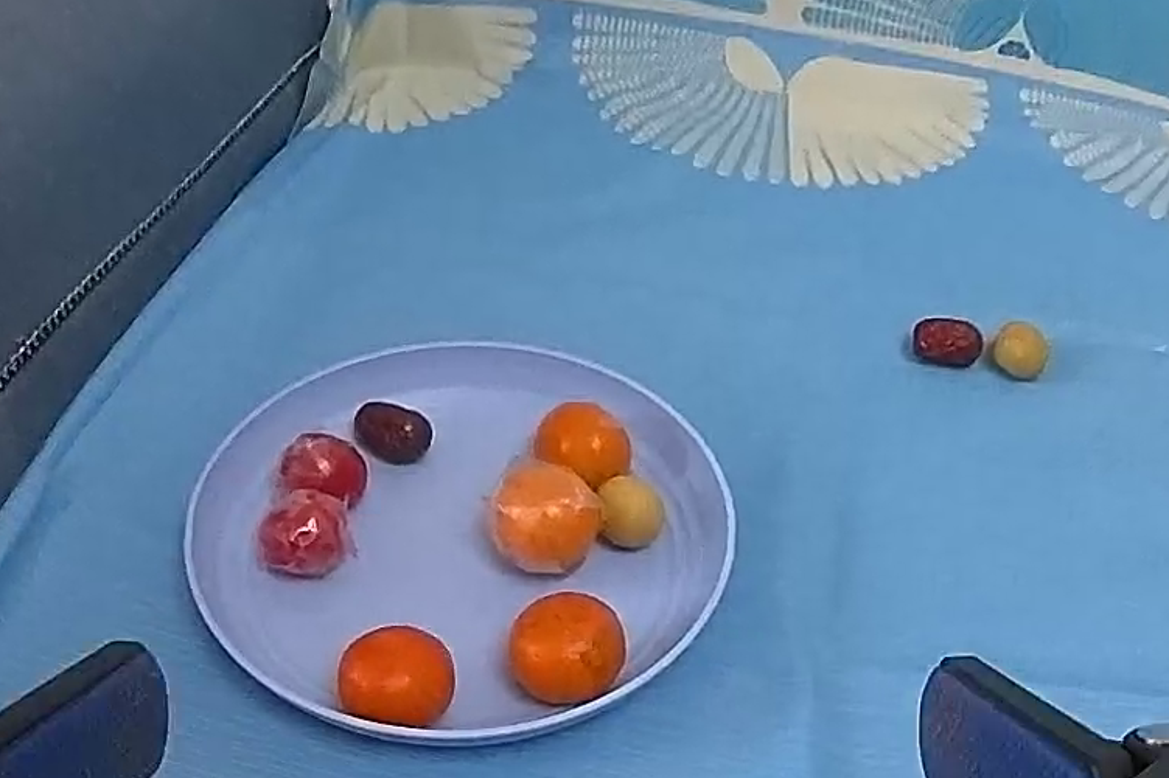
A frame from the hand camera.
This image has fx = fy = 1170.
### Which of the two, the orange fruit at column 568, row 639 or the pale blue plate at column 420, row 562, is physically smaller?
the orange fruit

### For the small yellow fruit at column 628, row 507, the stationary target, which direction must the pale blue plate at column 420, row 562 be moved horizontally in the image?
right

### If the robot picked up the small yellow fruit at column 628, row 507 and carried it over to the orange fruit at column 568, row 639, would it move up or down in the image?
down

